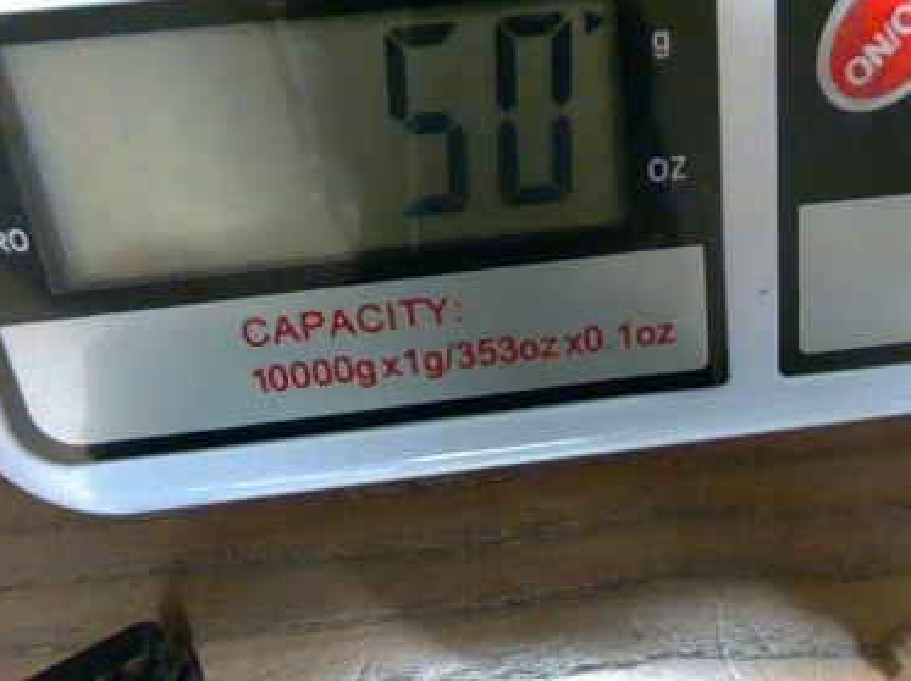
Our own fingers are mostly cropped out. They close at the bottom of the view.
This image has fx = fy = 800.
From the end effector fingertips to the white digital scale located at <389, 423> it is 4 centimetres.
